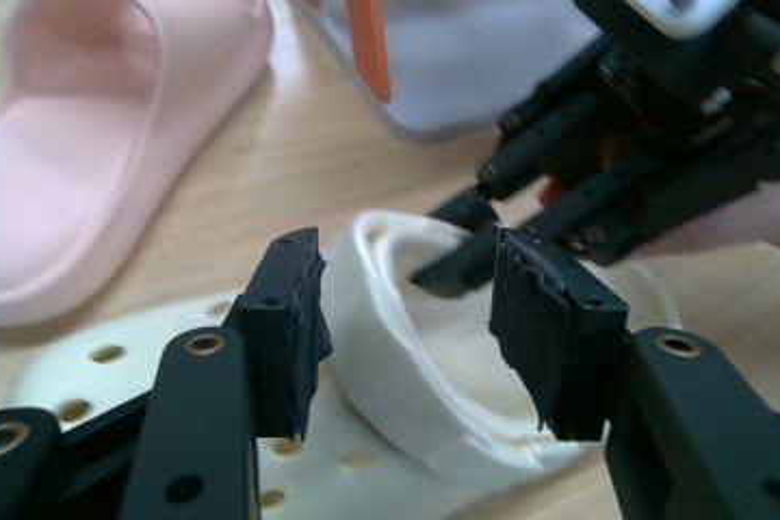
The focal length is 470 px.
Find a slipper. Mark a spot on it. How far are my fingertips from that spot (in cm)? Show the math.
Where the fingertips would meet: pixel (403, 268), depth ~ 11.2 cm
Slipper: pixel (131, 74), depth ~ 27.1 cm
Ahead = object depth - fingertip depth = 27.1 - 11.2 = 15.9 cm
Right of the fingertips ~ -14.4 cm
Down from the fingertips ~ -11.0 cm
Distance = sqrt(ahead**2 + right**2 + down**2) = sqrt(15.9**2 + (-14.4)**2 + (-11.0)**2) = 24.1 cm
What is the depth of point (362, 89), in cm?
31.5
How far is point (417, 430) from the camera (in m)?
0.14
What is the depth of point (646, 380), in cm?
6.5
